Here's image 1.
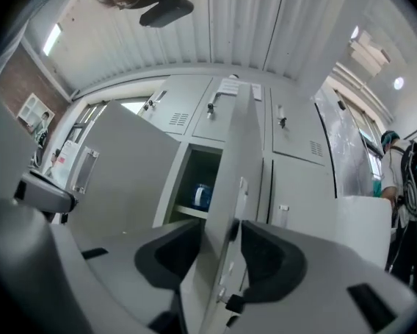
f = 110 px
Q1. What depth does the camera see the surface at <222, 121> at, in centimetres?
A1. 40.0 cm

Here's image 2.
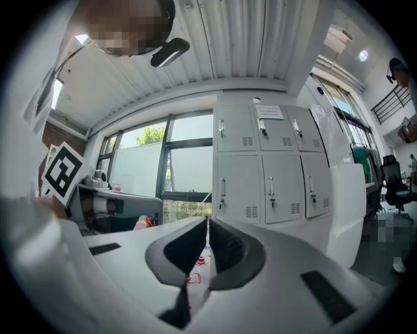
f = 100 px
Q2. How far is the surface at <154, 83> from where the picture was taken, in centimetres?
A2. 133.0 cm

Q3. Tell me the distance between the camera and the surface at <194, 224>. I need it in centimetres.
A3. 8.8 cm

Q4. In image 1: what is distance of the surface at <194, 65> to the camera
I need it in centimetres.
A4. 123.7 cm

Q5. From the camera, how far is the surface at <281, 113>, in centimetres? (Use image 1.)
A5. 39.2 cm

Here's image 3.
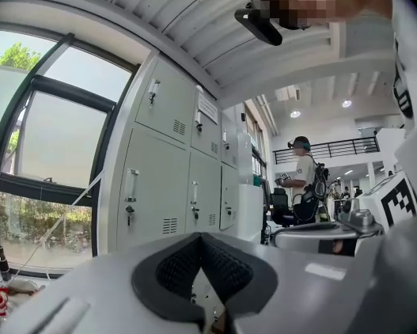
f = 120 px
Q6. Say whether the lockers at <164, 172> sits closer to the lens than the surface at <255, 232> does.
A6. yep

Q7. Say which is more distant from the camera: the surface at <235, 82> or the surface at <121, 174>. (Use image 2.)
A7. the surface at <235, 82>

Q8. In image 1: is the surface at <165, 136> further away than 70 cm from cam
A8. nope

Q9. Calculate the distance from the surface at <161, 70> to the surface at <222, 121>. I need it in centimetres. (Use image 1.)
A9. 174.4 cm

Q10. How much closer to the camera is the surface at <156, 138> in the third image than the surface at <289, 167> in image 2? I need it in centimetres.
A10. 7.8 cm

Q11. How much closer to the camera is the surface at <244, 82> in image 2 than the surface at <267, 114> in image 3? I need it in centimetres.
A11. 370.7 cm

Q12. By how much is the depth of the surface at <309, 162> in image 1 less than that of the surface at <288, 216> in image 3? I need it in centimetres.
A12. 178.2 cm

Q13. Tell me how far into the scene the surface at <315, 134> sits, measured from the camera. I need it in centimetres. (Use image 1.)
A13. 34.5 cm

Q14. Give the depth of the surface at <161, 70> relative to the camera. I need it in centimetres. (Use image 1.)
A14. 130.1 cm

